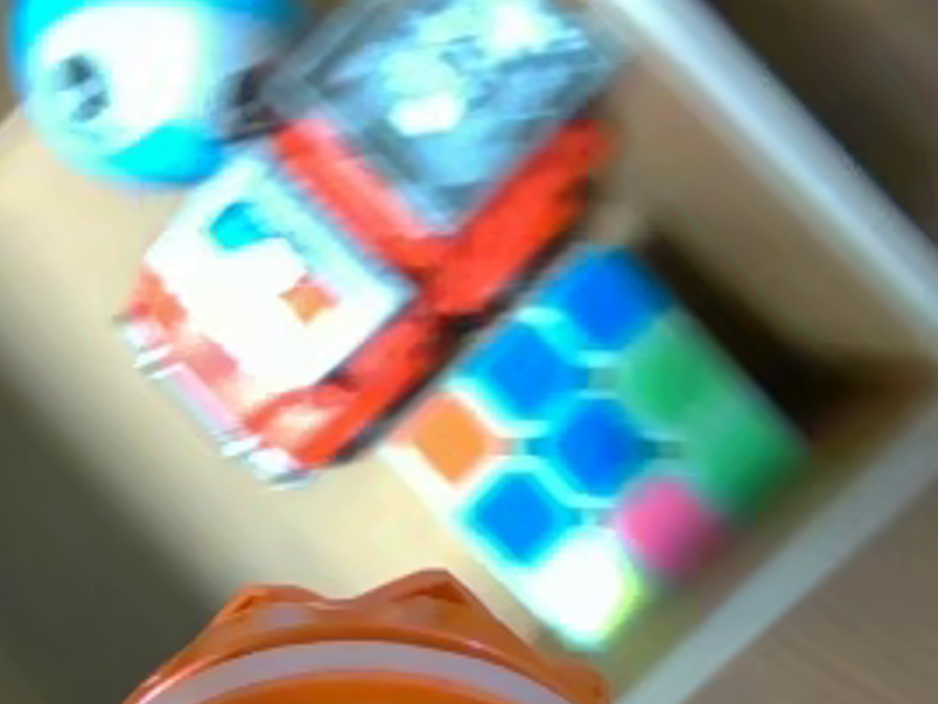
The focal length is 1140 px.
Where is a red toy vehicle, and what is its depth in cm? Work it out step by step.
Location: (369, 229)
Endpoints: (188, 401), (560, 7)
Span in the image = √((560 − 188)² + (401 − 7)²) = 542 px
True span ≈ 10.0 cm
Distance from the camera = focal length × true span ÷ span in the image = 1140 × 10.0 ÷ 542 = 21.0 cm
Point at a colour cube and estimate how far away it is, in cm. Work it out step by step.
Location: (600, 450)
Endpoints: (490, 333), (702, 562)
Span in the image = √((702 − 490)² + (562 − 333)²) = 312 px
True span ≈ 5.8 cm
Distance from the camera = focal length × true span ÷ span in the image = 1140 × 5.8 ÷ 312 = 21.2 cm
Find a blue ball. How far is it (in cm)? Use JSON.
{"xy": [159, 5], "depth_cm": 21.4}
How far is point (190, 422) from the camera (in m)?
0.276
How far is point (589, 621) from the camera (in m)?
0.212
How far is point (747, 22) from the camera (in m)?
0.259
